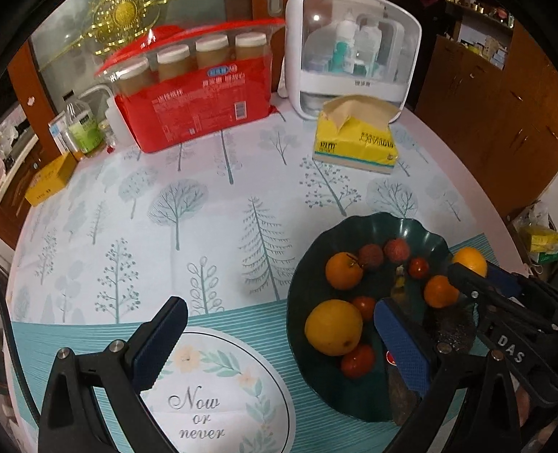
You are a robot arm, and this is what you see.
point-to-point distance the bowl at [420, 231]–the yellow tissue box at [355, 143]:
15.9 cm
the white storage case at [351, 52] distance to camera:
32.1 cm
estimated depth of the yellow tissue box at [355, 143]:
30.5 cm
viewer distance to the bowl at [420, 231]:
24.8 cm
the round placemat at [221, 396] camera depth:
17.1 cm
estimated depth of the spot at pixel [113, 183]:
34.0 cm
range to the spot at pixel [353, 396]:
15.7 cm
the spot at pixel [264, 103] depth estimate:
39.9 cm
